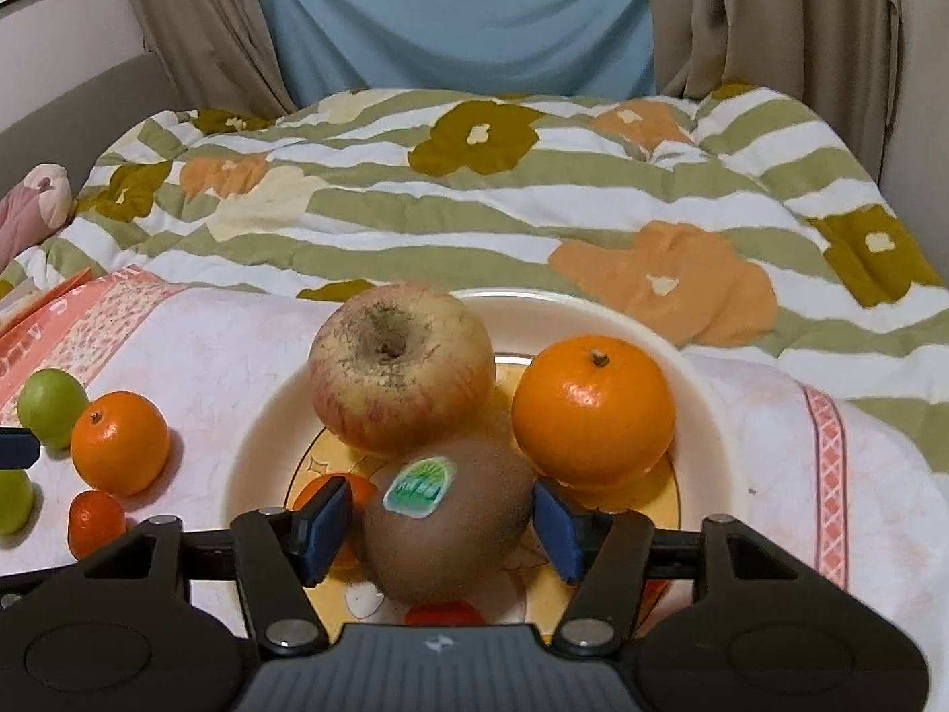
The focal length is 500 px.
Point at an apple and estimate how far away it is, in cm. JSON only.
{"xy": [402, 363], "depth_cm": 17.5}
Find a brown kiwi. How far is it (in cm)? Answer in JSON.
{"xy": [432, 557], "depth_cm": 11.9}
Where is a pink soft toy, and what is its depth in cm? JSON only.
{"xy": [35, 207], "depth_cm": 80.6}
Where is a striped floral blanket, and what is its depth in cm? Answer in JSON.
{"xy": [724, 219], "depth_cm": 56.8}
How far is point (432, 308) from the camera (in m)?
0.19
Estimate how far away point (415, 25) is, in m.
1.19
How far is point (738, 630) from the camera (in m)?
0.05
